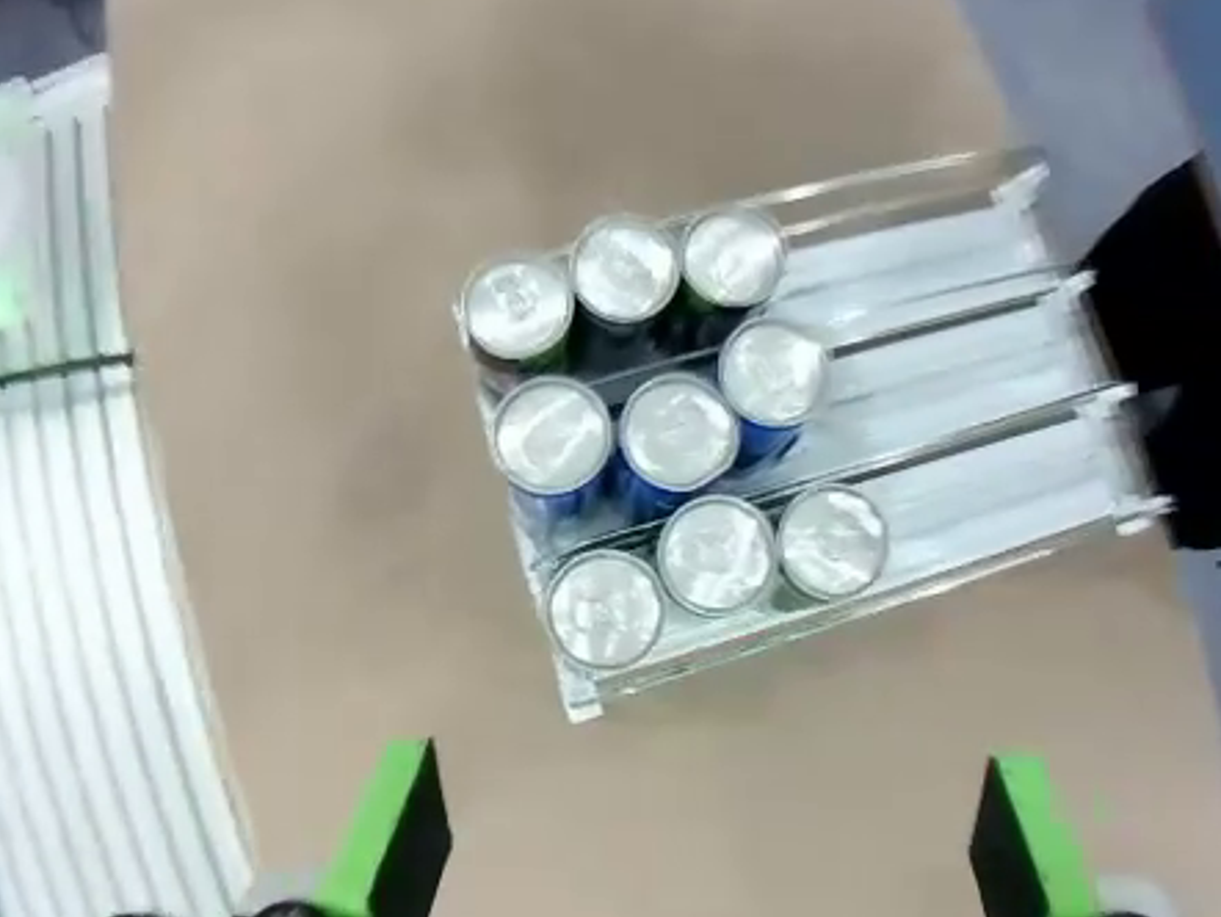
1. Which side should I shove the dispenser from, right or left, so it slides out of the frame across the more distant side edge?
right
2. Would the dispenser be right of centre in a horizontally flipped copy of this image?
no
